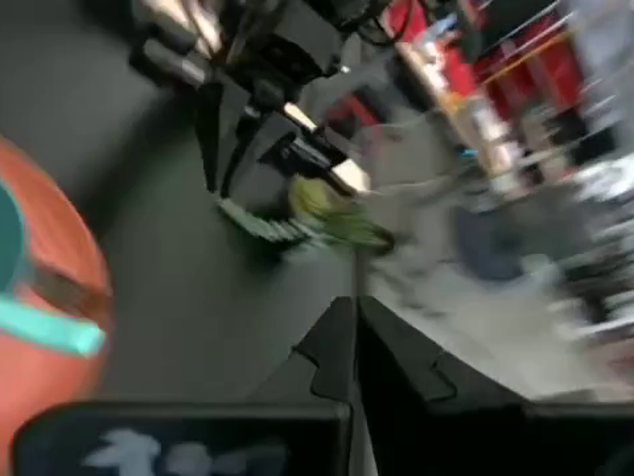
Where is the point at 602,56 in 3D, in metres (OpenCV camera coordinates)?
(2.562, -1.628, 3.775)

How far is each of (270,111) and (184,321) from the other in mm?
232

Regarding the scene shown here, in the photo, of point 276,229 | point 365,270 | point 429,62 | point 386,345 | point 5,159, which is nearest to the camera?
point 386,345

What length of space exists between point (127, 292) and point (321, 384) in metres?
0.378

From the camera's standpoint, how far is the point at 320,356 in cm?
7.0

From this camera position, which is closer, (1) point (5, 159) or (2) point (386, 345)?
(2) point (386, 345)

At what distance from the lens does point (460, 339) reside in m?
2.928

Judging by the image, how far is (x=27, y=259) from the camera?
0.263 meters

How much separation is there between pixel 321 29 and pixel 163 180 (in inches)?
10.41

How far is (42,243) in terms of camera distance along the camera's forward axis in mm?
335

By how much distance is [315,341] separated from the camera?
2.98 inches

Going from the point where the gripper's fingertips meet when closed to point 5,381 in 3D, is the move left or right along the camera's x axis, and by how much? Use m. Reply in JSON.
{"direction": "left", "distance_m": 0.222}

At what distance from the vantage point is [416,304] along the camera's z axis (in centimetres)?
303.6

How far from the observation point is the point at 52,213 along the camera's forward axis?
343 mm

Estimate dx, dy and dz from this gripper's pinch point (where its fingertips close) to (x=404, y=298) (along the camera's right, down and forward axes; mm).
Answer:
(626, 418, 2955)

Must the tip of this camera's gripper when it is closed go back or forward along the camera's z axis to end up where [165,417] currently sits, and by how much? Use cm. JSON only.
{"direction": "back", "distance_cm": 7.6}

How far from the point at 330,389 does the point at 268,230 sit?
1.674 feet

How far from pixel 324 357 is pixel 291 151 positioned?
30.6 cm

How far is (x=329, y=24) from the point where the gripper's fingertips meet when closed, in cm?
25.5

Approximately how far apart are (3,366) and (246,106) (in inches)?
9.91

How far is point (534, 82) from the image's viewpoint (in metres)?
4.003

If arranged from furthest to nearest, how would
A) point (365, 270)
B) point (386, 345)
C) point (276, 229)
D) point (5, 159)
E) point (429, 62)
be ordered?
point (429, 62), point (365, 270), point (276, 229), point (5, 159), point (386, 345)

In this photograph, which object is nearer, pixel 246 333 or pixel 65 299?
pixel 65 299

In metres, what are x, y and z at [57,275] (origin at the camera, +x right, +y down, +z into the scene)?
(-0.210, 0.030, 0.334)

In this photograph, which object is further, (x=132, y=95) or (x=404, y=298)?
(x=404, y=298)

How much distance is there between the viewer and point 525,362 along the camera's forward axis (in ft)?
8.805

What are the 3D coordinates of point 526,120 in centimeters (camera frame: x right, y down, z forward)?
(192.9, -107.8, 389.1)
